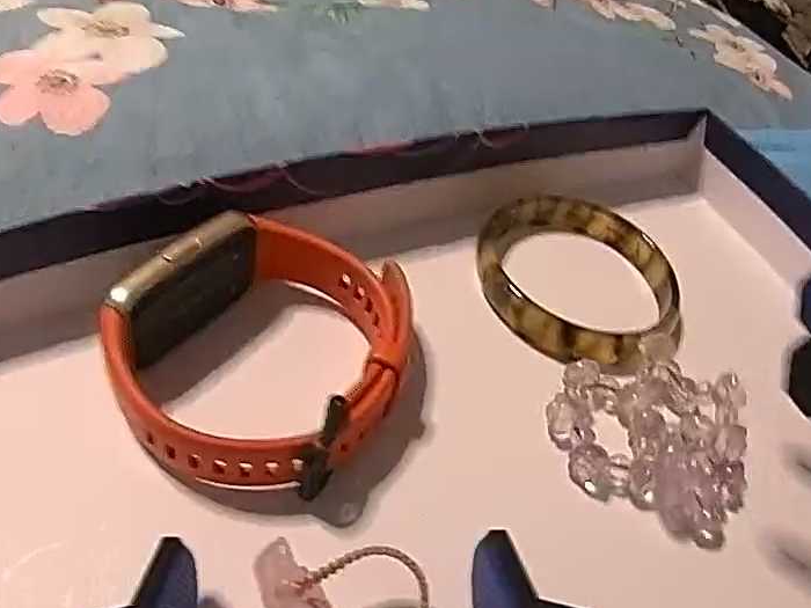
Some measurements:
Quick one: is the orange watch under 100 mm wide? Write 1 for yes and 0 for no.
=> 1
